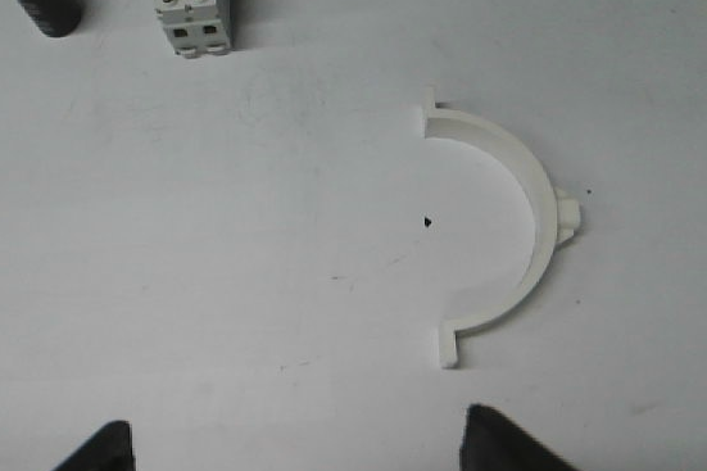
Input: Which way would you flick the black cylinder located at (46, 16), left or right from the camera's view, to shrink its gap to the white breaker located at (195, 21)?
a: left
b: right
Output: b
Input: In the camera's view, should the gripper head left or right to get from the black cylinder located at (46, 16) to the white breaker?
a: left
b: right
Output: b
